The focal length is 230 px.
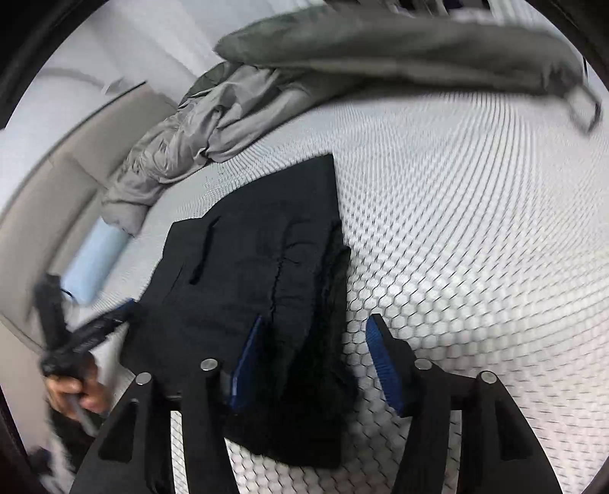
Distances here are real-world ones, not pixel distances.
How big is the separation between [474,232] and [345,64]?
395 mm

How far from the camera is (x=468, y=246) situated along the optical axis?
150mm

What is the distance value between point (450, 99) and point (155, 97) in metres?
1.948

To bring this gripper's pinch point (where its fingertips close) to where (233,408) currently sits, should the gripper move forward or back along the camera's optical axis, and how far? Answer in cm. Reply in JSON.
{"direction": "back", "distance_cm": 6.8}

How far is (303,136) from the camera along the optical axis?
41.4cm

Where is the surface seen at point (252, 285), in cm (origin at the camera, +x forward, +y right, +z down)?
(18.3, -4.7, 2.4)

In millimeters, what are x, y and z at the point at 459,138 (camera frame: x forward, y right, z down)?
(219, 183, -145)

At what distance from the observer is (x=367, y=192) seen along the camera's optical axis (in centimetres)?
23.5

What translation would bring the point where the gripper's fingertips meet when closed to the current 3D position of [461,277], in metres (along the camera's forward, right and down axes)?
(0.011, 0.105, -0.021)

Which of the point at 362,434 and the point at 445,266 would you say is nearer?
the point at 362,434

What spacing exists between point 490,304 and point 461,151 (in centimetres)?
18.2

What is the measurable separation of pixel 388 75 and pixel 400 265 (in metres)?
0.386

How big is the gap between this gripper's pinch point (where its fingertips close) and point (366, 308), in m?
0.050

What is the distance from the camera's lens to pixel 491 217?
15.2 centimetres

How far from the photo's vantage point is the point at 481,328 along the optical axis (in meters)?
0.114

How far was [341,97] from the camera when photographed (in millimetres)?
468

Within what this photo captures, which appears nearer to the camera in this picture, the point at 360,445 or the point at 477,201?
the point at 360,445

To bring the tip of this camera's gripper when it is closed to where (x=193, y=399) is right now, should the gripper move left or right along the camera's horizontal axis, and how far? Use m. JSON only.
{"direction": "left", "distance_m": 0.037}

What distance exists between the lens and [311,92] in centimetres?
45.9

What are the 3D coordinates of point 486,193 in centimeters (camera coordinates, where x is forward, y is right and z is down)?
(16.5, 16.0, -5.7)

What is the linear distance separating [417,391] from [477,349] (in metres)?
0.083

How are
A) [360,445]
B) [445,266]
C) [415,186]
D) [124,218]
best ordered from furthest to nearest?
[124,218] > [415,186] > [445,266] > [360,445]

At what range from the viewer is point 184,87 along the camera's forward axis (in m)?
1.245

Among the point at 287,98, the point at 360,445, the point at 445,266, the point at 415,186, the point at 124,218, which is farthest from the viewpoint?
the point at 124,218

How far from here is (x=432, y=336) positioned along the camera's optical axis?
0.421 feet

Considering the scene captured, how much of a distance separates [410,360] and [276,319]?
0.095m

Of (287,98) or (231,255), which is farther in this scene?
(287,98)
